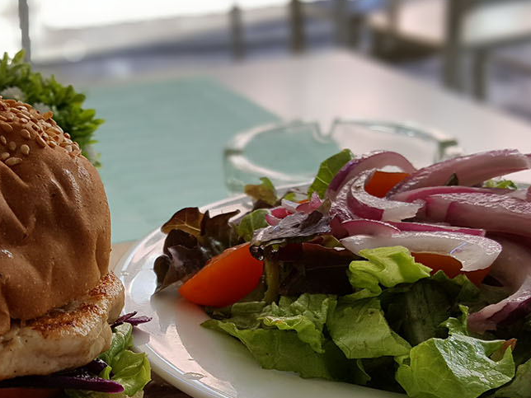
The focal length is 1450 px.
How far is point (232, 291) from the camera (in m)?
0.438
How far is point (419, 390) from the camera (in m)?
0.371
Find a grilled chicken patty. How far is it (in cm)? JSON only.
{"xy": [52, 338], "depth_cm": 35.0}
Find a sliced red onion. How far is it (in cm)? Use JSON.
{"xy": [434, 244], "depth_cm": 41.8}
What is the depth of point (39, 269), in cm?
35.8
